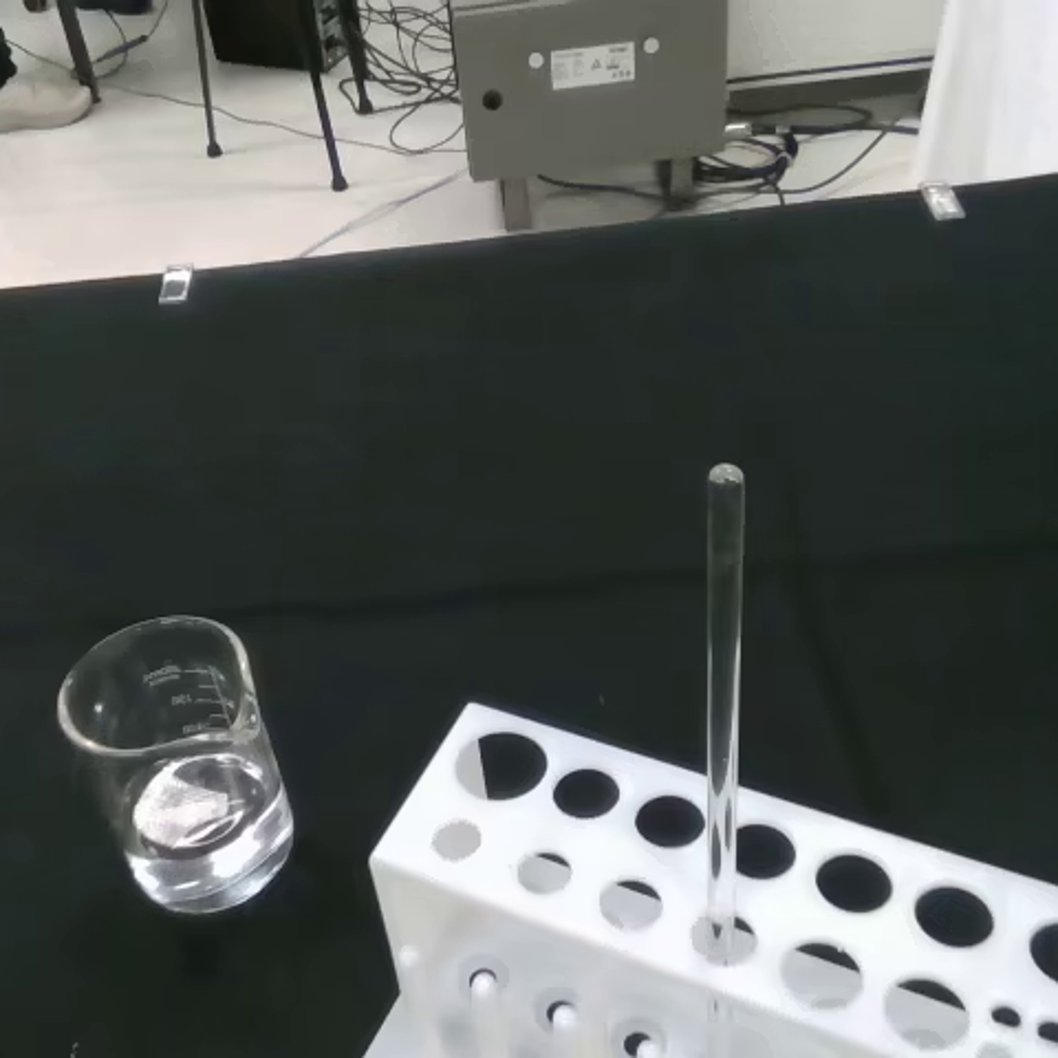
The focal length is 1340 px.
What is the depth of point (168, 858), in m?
0.499
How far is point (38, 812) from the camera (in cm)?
56.5
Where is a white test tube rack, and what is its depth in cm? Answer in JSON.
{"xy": [757, 893], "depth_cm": 39.9}
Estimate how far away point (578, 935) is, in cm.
39.6
